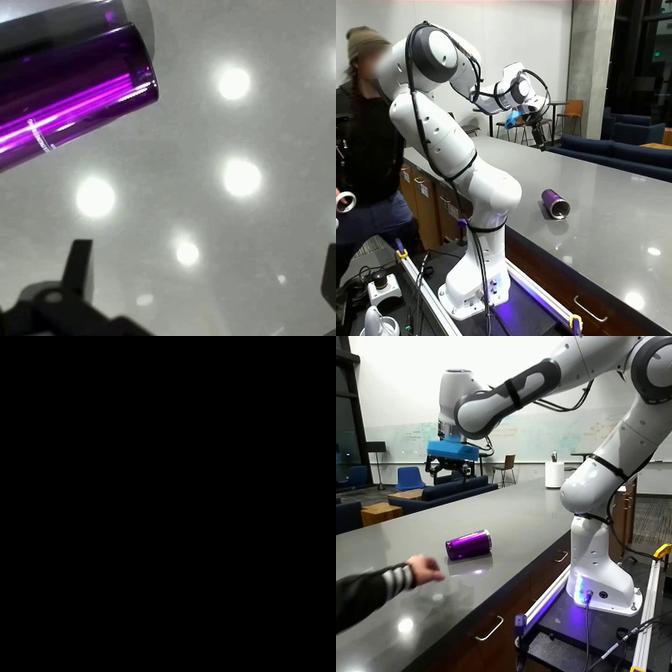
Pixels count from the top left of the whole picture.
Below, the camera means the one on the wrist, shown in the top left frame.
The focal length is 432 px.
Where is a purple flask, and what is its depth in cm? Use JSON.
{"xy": [49, 100], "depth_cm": 33.2}
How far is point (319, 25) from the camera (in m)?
0.41
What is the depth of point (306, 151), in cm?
51.8
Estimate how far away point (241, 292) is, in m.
0.70
